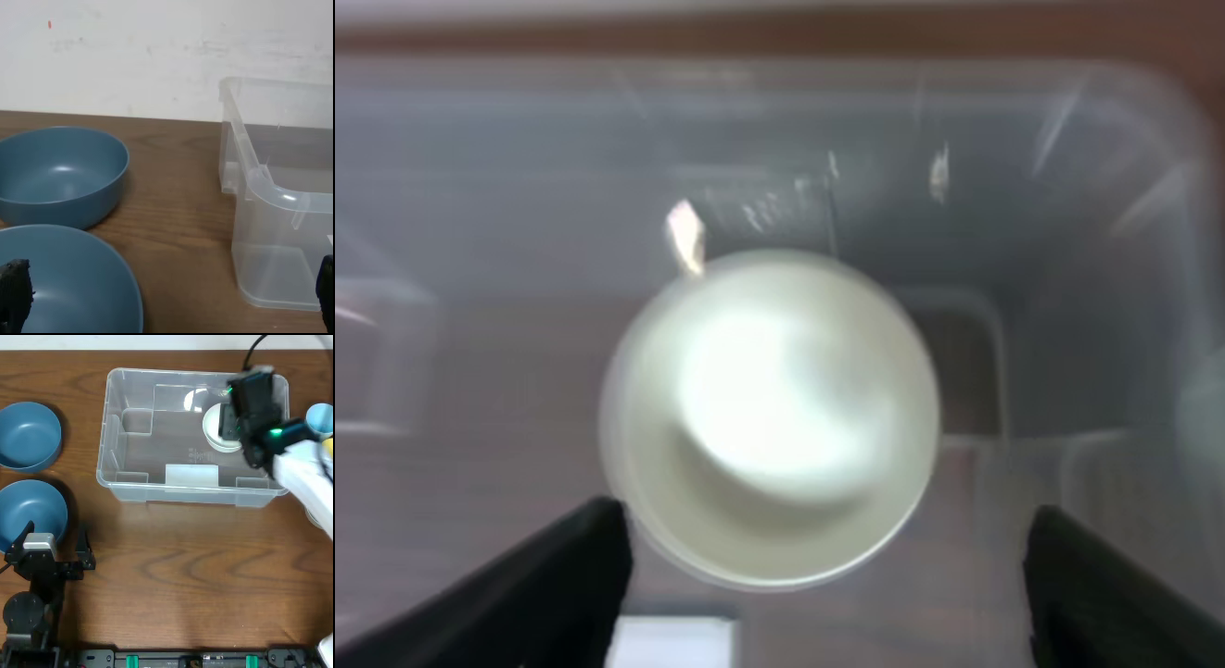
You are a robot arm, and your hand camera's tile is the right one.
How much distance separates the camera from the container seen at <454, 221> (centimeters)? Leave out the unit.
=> 23.9
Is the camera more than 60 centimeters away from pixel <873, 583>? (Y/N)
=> N
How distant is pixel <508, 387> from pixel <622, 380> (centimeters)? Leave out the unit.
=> 10.3
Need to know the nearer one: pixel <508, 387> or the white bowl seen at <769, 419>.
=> white bowl seen at <769, 419>
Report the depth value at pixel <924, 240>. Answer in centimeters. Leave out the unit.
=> 23.7
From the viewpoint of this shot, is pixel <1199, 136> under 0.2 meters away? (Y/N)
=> N
